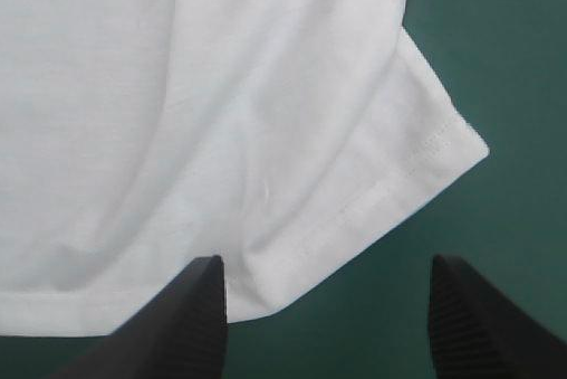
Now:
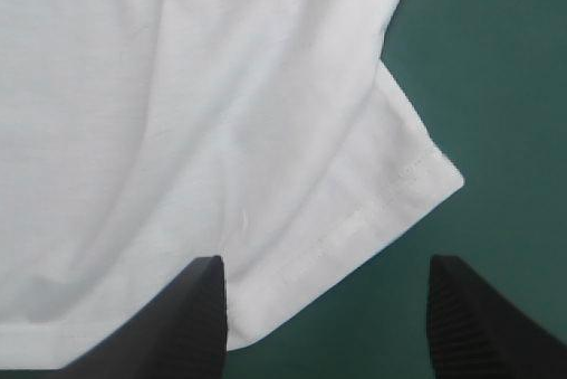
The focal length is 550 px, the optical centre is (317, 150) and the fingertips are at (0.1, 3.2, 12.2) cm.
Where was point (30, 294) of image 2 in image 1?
[56, 263]
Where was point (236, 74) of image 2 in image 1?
[254, 41]
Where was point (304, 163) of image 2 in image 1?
[324, 133]
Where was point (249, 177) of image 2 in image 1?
[270, 147]
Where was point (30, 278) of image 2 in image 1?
[55, 248]
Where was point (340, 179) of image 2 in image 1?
[362, 149]
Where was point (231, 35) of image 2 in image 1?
[249, 1]
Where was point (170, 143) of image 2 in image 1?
[189, 113]
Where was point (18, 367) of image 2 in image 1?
[46, 334]
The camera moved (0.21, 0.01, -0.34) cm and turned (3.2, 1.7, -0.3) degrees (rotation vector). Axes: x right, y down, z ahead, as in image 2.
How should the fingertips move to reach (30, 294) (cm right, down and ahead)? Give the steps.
In image 1: (56, 263)
Lens distortion: small
Without the rotation = (56, 263) rotated by (-3.2, -1.7, 0.3) degrees = (31, 296)
Disparity in y = 296 − 294 = 2 px, too small to triangulate
Depth by eye ≈ 26.4 cm
Right of the camera ≈ -13.6 cm
Down from the camera ≈ 6.8 cm
From the fingertips = (right, down, depth) − fingertips = (-13.6, 6.8, 26.4) − (0.1, 3.2, 12.2) = (-13.7, 3.6, 14.2) cm
Would the fingertips close on that exact spot? no
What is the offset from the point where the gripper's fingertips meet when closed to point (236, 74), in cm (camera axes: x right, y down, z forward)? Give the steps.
In image 1: (254, 41)
Lens distortion: small
Without the rotation = (254, 41) rotated by (-3.2, -1.7, 0.3) degrees = (239, 72)
Disparity in x = 239 − 236 = 3 px, too small to triangulate
Depth by eye ≈ 26.6 cm
Right of the camera = (x − centre x) × depth ÷ focal length = (236 − 317) × 26.6 ÷ 550 = -3.9 cm
Down from the camera = (y − centre y) × depth ÷ focal length = (74 − 150) × 26.6 ÷ 550 = -3.7 cm
From the fingertips = (right, down, depth) − fingertips = (-3.9, -3.7, 26.6) − (0.1, 3.2, 12.2) = (-4.0, -6.9, 14.4) cm
Would the fingertips close on that exact spot? no
